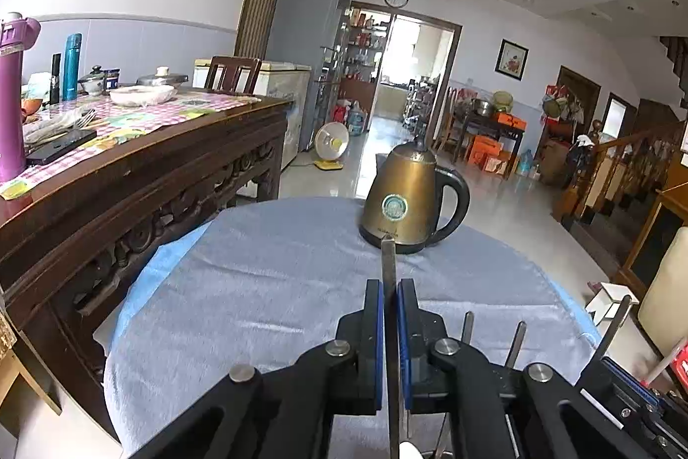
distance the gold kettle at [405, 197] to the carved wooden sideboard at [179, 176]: 0.442 m
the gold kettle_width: 0.218 m
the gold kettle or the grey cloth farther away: The gold kettle
